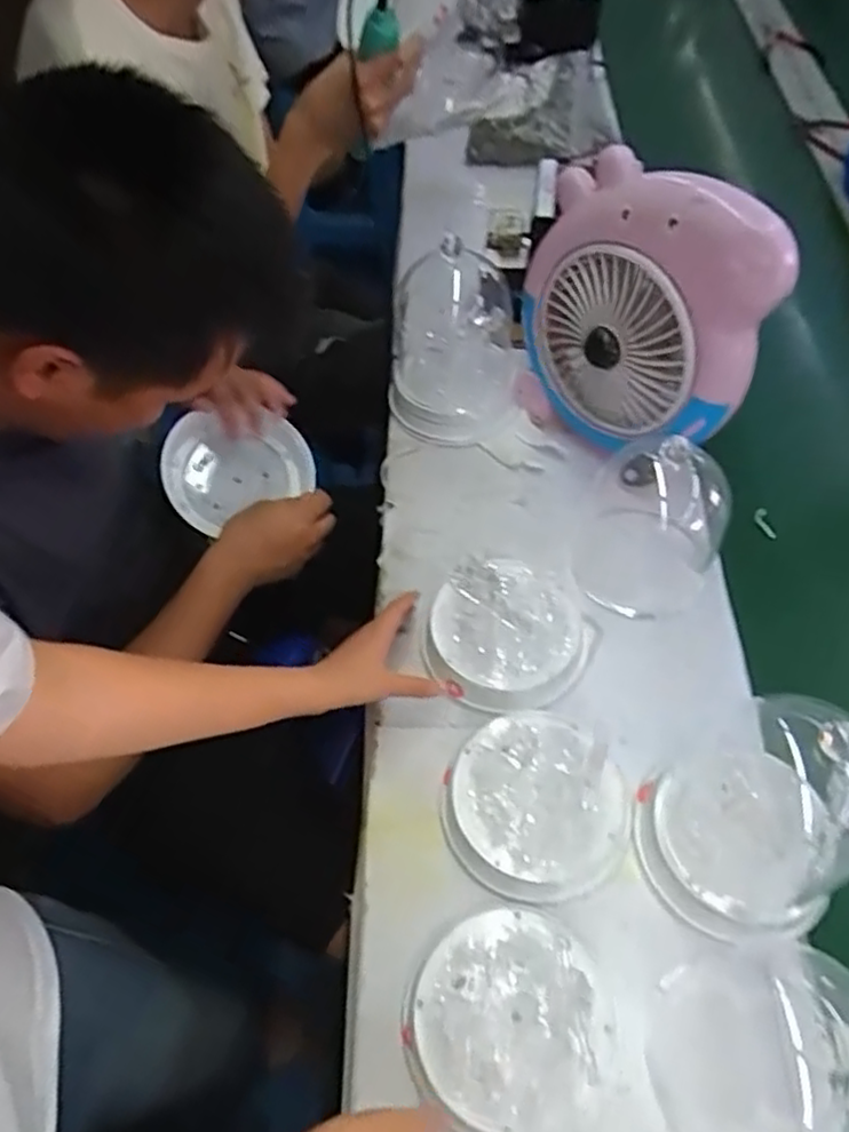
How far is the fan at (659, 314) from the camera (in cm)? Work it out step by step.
Edges: (700, 173), (601, 450)
Real span: about 29.4 cm
Span in pixels = sqrt((700 - 601)^2 + (450 - 173)^2) = 294 px
Focal length: about 770 px
Depth = focal length * real span / span in pixels = 770 * 29.4 / 294 = 77.0 cm
